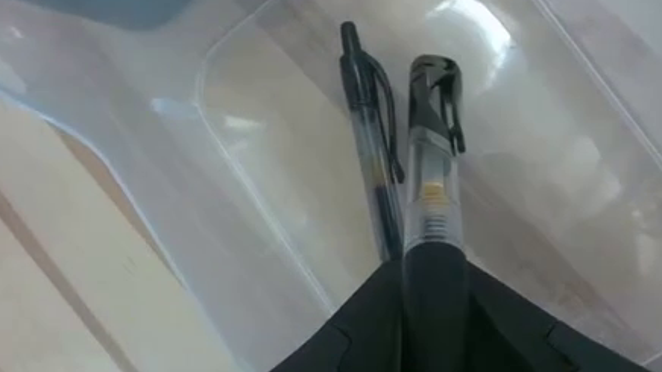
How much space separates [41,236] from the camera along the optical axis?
212mm

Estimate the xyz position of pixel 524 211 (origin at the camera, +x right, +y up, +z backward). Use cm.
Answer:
(6.4, -0.9, -15.8)

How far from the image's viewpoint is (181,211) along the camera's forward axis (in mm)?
194

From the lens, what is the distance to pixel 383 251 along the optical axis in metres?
0.165

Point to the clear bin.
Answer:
(500, 145)

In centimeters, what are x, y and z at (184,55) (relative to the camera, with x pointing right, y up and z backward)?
(-5.5, 4.9, -19.3)

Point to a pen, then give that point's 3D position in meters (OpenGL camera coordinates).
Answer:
[375, 145], at (0.016, 0.014, -0.167)

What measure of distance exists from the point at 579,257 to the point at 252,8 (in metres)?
0.144

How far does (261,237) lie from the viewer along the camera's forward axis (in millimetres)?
184

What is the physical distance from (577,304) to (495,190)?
1.79 inches

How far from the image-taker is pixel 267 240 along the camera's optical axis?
0.184m

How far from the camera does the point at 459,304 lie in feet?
0.263

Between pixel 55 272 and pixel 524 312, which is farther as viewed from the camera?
pixel 55 272

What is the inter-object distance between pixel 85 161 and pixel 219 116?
0.061m

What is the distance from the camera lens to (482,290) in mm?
85

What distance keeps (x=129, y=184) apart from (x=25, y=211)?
0.167ft

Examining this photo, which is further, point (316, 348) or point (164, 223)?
point (164, 223)

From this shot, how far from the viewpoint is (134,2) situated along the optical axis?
7.27 inches

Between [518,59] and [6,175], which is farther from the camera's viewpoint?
[6,175]
